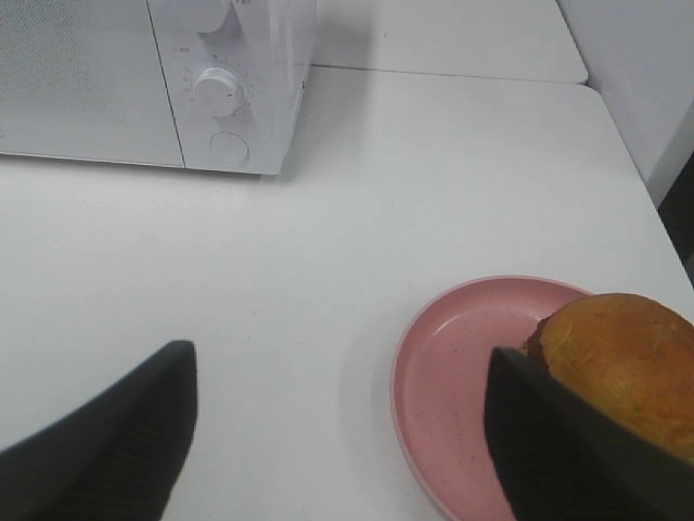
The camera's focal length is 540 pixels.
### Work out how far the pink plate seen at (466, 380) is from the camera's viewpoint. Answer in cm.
The depth is 38.6 cm.

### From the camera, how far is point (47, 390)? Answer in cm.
The depth is 37.7 cm.

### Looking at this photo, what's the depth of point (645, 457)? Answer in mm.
Maybe 81 mm.

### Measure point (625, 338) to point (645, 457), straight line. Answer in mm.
Approximately 259 mm.

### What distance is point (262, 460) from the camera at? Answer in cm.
About 35.0 cm.

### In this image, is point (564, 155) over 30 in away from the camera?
no

